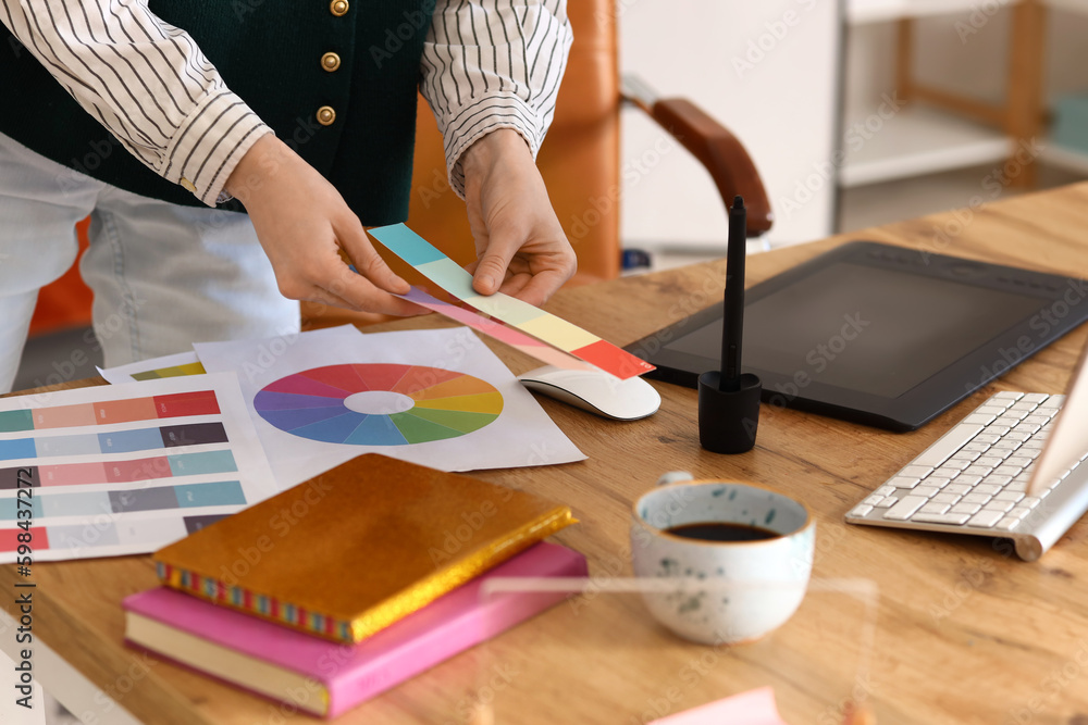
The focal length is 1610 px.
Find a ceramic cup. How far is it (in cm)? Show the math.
Pixel: (720, 567)
Opposite edges: (631, 528), (805, 587)
Span in the image = √((805 − 631)² + (587 − 528)²) = 184 px
True span ≈ 8.9 cm
Distance from the camera = focal length × true span ÷ span in the image = 1610 × 8.9 ÷ 184 = 77.9 cm
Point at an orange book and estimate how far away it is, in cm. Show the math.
Pixel: (357, 545)
Opposite edges: (161, 577), (569, 509)
Span in the image = √((569 − 161)² + (577 − 509)²) = 414 px
True span ≈ 20.8 cm
Distance from the camera = focal length × true span ÷ span in the image = 1610 × 20.8 ÷ 414 = 80.9 cm
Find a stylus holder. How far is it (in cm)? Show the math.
Pixel: (728, 413)
Opposite edges: (720, 373), (726, 452)
Span in the image = √((726 − 720)² + (452 − 373)²) = 79 px
True span ≈ 4.9 cm
Distance from the camera = focal length × true span ÷ span in the image = 1610 × 4.9 ÷ 79 = 99.9 cm
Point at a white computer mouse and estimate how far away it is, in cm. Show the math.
Pixel: (595, 391)
Opposite edges: (519, 375), (660, 405)
Span in the image = √((660 − 519)² + (405 − 375)²) = 144 px
True span ≈ 9.6 cm
Distance from the camera = focal length × true span ÷ span in the image = 1610 × 9.6 ÷ 144 = 107.3 cm
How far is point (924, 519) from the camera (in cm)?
89.3
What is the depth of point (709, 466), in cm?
98.0
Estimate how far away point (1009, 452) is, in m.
0.960
